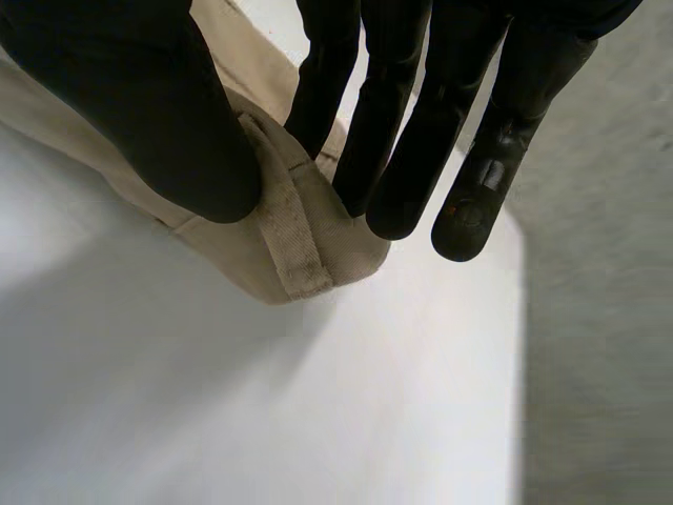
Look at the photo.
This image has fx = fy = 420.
Operator: Depth comparison between the spot at pixel x=34, y=196 and the spot at pixel x=611, y=356: which is farther?
Robot: The spot at pixel x=611, y=356 is deeper.
Operator: Of the spot at pixel x=85, y=264 and the spot at pixel x=546, y=266, which one is farther from the camera?
Robot: The spot at pixel x=546, y=266.
Operator: how far the spot at pixel x=611, y=356 from the spot at pixel x=34, y=196
Robot: Roughly 83.8 centimetres in a straight line.
Operator: What's the camera's distance to the spot at pixel x=645, y=204?
Robot: About 57.9 centimetres.
Operator: Give me the range from the camera to the spot at pixel x=575, y=331.
Robot: Maybe 70.9 centimetres.
Operator: I'd like the distance from the camera to the spot at pixel x=552, y=197.
Robot: Maybe 62.2 centimetres.
